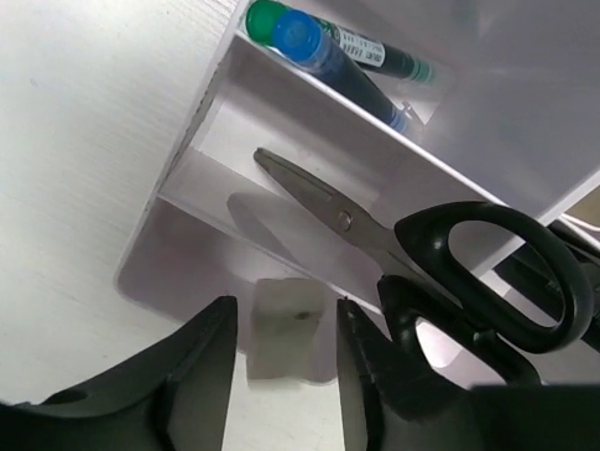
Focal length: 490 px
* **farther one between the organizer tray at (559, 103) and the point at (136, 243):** the point at (136, 243)
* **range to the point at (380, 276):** 0.180 m
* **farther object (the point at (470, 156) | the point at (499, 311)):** the point at (470, 156)
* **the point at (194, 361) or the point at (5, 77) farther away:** the point at (5, 77)
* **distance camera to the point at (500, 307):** 0.126 m
